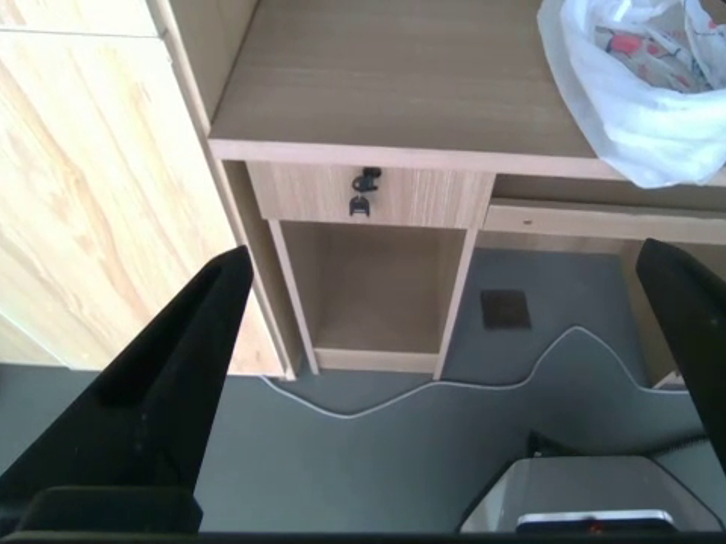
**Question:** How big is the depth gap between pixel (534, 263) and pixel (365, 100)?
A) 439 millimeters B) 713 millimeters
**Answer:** B)

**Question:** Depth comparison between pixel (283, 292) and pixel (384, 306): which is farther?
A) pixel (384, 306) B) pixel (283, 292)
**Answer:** A)

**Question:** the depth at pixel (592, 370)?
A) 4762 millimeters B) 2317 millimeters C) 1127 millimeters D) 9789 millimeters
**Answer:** C)

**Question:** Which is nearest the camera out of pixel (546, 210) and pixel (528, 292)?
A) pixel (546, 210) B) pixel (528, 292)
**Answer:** A)

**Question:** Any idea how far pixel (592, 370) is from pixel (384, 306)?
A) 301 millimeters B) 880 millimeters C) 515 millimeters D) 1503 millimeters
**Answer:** C)

